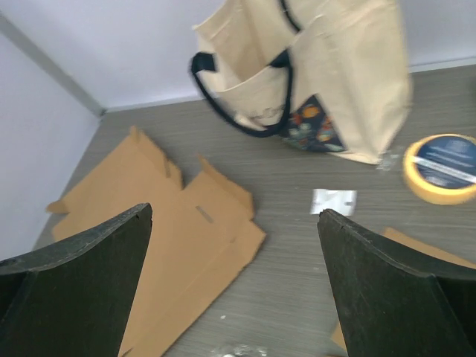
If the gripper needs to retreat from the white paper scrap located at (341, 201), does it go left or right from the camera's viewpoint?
left
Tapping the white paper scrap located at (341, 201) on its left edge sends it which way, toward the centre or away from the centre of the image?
away from the centre
